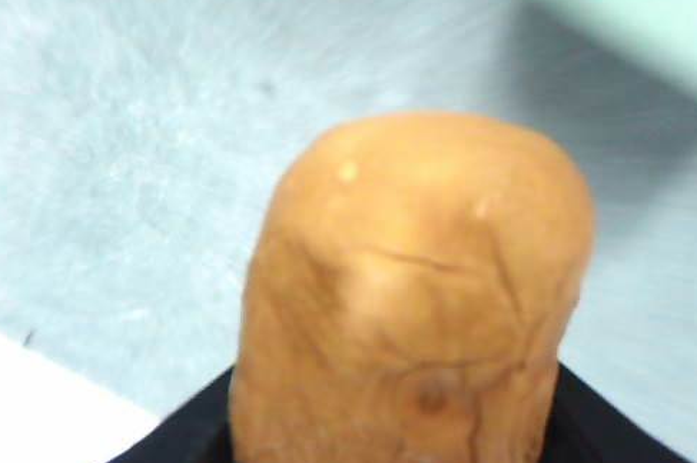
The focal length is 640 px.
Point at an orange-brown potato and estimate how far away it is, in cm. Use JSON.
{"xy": [422, 250], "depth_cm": 7.8}
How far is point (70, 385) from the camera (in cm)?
25.4
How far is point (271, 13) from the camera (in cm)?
18.7
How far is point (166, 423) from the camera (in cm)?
9.0
